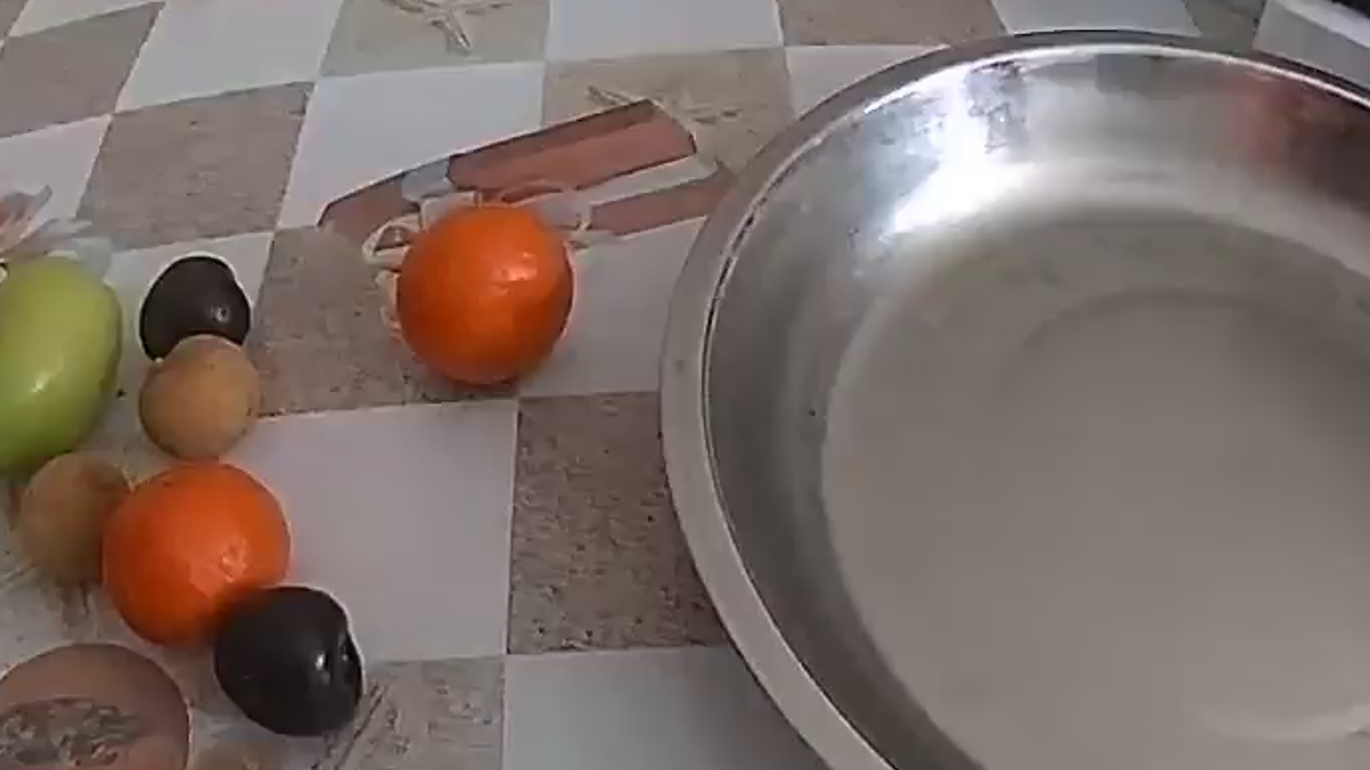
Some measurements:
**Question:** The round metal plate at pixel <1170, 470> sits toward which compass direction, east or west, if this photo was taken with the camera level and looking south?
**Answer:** West.

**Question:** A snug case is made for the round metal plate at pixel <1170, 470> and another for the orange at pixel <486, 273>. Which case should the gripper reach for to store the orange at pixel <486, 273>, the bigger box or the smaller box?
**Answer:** The smaller box.

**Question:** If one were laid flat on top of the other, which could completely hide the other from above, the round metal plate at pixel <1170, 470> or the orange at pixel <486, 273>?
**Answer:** The round metal plate.

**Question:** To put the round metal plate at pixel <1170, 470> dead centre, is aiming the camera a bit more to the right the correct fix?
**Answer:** Yes.

